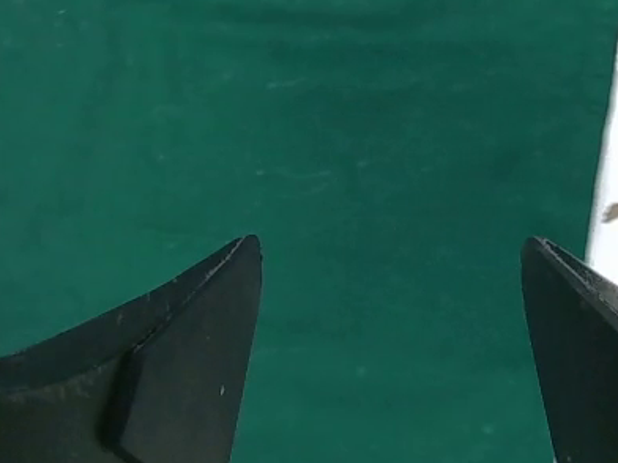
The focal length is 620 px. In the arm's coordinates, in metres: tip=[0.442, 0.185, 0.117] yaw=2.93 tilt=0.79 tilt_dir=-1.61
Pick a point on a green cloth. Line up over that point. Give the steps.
Green cloth: pixel (188, 19)
Where the gripper would land: (434, 198)
Error right in the picture ≈ -0.099 m
Error up in the picture ≈ 0.071 m
Picture right, in the arm's axes = (cos(yaw), sin(yaw)) = (cos(2.93), sin(2.93)) = (-0.978, 0.210)
Picture up, in the arm's axes = (-sin(yaw), cos(yaw)) = (-0.210, -0.978)
Move = error right × picture right + error up × picture up = -0.099 × (-0.978, 0.210) + 0.071 × (-0.210, -0.978) = (0.082, -0.090) m
New position = tip + move = (0.442, 0.185) + (0.082, -0.090) = (0.524, 0.095) m
Distance to move = √(0.082² + (-0.090)²) = 0.122 m
Lined up before moving (within 0.02 m)? 0.122 ≥ 0.02, so no
